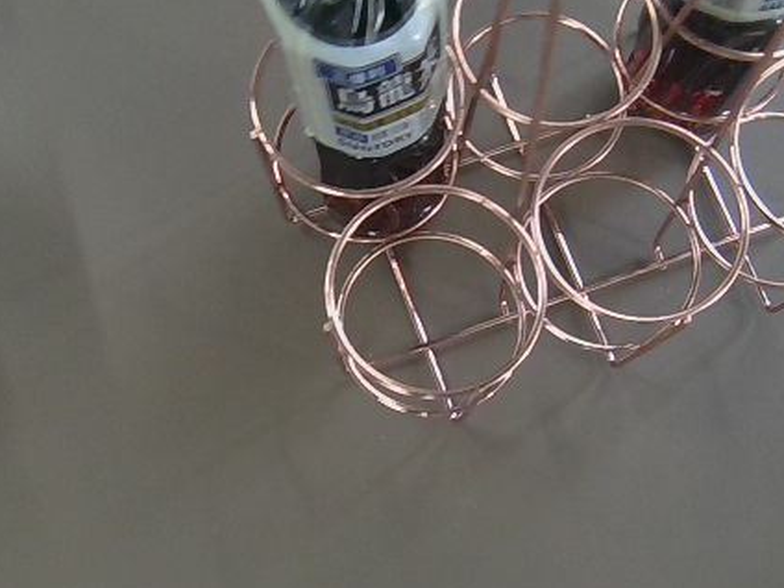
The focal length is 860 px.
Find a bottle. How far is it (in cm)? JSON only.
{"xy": [355, 0], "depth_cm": 27.2}
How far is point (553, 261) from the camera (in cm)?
45.6
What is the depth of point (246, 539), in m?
0.43
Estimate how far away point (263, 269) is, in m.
0.45
